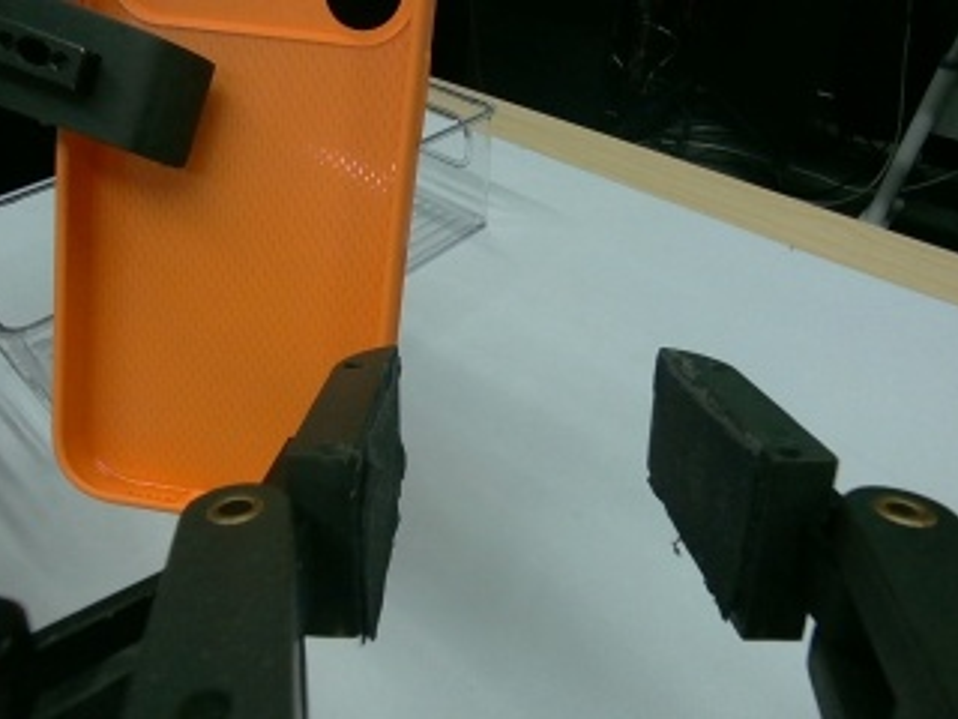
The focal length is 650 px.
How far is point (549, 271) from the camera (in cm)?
36.6
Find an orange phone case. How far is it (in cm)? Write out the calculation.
Position in the image: (232, 256)
Opposite edges: (59, 250), (406, 256)
Span in pixels = sqrt((406 - 59)**2 + (256 - 250)**2) = 347 px
Physical span ~ 7.4 cm
Depth = focal length * physical span / span in pixels = 650 * 7.4 / 347 = 13.9 cm
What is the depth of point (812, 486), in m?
0.064
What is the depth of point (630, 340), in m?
0.325
